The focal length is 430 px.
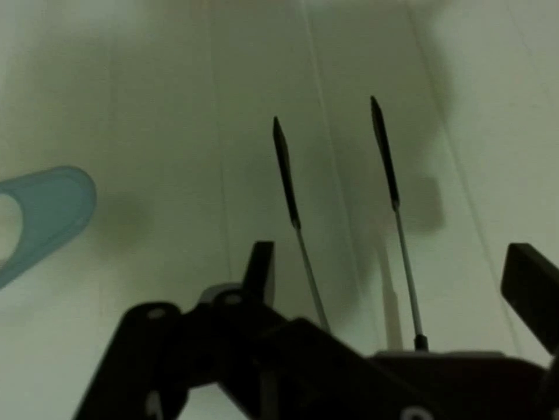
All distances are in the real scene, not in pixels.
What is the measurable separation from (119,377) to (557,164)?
1.022 ft

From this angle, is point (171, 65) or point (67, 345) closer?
point (67, 345)

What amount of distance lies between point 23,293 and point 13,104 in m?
0.153

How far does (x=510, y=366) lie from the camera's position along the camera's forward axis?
9.0cm

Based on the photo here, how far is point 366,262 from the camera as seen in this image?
10.76 inches

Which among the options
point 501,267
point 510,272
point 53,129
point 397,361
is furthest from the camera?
point 53,129

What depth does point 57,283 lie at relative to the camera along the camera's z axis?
28.1cm

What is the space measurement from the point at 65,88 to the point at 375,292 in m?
0.281

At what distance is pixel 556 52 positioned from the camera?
1.083 feet

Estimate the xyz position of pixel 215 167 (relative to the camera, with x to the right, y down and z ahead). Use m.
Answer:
(-0.045, -0.030, 0.307)

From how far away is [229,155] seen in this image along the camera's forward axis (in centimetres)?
31.0

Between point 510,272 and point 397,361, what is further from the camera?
point 510,272

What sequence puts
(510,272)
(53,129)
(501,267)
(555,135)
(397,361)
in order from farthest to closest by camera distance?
1. (53,129)
2. (555,135)
3. (501,267)
4. (510,272)
5. (397,361)

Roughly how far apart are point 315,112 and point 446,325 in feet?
0.573

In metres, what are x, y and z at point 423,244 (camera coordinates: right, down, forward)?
(0.094, 0.023, 0.275)

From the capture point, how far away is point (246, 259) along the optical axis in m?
0.279

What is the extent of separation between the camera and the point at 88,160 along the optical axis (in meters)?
0.315

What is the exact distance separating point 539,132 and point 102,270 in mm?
318

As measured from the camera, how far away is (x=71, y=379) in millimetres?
260

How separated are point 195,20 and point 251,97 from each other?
3.77 inches

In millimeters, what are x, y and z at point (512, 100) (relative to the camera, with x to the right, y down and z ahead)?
(176, -83, 314)

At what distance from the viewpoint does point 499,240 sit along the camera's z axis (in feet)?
0.892

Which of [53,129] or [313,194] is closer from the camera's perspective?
[313,194]
